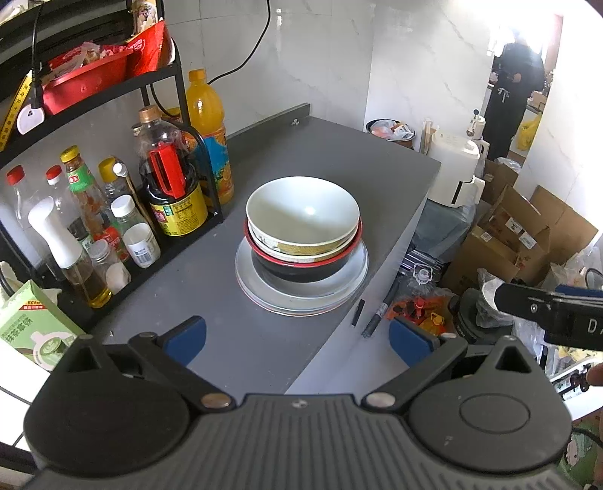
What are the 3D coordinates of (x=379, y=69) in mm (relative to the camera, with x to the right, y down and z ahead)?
(390, -880, 1115)

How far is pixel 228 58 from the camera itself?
556mm

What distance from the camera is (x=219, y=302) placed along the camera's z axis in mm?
415

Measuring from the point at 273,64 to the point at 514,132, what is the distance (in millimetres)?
1945

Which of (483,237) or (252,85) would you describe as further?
(483,237)

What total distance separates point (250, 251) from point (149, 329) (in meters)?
0.203

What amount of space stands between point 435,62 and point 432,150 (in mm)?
493

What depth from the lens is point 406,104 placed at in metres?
1.153

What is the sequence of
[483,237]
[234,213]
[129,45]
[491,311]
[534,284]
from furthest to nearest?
[534,284], [483,237], [491,311], [234,213], [129,45]

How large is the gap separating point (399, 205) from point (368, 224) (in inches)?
4.09

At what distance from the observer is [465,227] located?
94.2cm

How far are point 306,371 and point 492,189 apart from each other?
1.442 meters

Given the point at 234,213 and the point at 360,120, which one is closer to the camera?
the point at 234,213

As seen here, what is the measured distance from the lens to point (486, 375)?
0.061 meters

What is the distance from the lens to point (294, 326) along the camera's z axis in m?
0.391

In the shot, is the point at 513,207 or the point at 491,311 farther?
the point at 513,207

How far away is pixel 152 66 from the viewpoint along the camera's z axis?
0.285 meters

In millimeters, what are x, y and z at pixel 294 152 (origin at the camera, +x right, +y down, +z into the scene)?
(-12, -265, 725)

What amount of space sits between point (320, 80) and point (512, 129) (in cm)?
170.1

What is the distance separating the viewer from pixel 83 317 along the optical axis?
0.359 metres

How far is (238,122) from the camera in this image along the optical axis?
2.310 feet

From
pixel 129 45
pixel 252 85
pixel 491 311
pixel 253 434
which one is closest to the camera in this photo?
pixel 253 434

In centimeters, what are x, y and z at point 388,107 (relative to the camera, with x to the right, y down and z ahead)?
(44.7, -72.2, 122.4)
